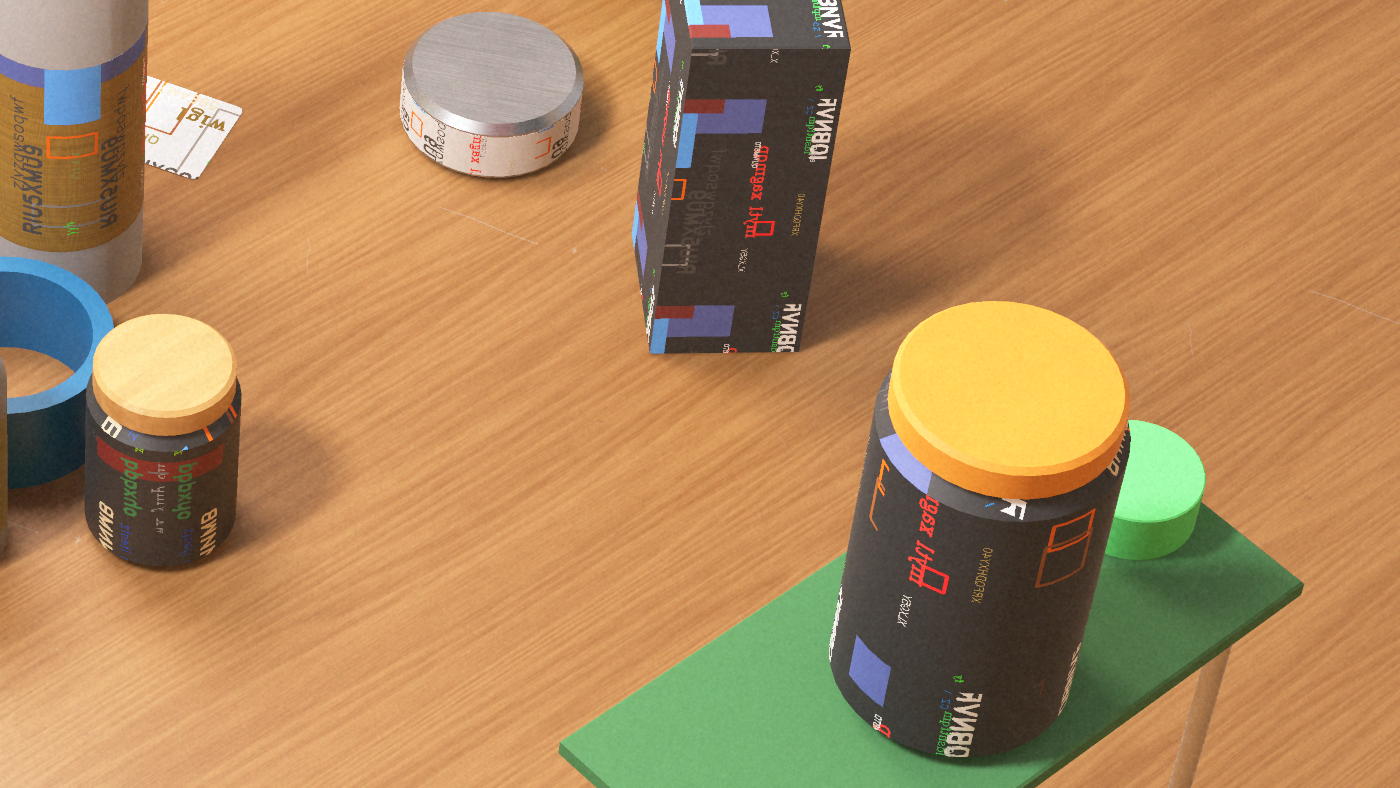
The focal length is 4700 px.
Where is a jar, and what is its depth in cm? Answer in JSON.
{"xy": [162, 440], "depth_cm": 195.5}
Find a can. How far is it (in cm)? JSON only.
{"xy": [491, 94], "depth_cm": 218.8}
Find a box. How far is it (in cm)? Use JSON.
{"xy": [736, 171], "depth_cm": 205.2}
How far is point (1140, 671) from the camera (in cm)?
161.7
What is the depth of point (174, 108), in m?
2.209
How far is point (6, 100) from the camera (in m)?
2.022
